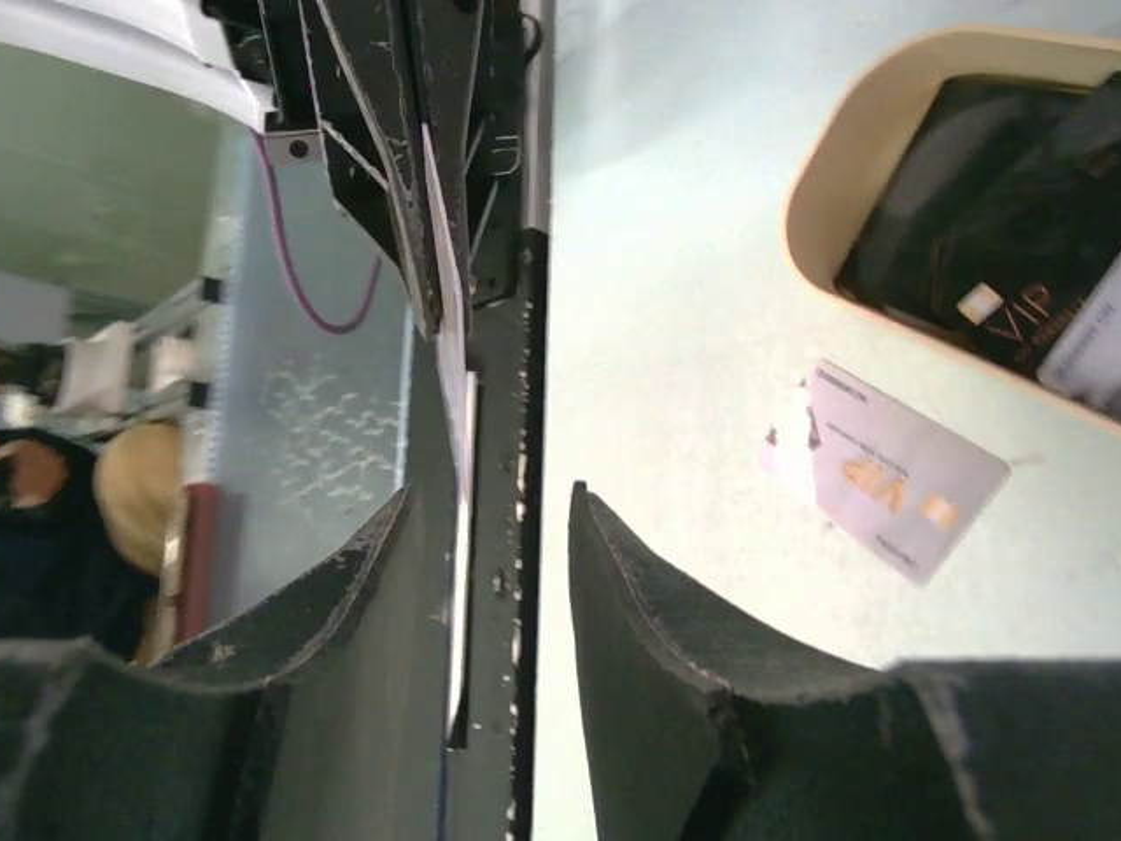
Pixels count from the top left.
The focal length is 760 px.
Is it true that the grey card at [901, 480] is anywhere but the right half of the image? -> no
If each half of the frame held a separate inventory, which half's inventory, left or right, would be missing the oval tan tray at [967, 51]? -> left
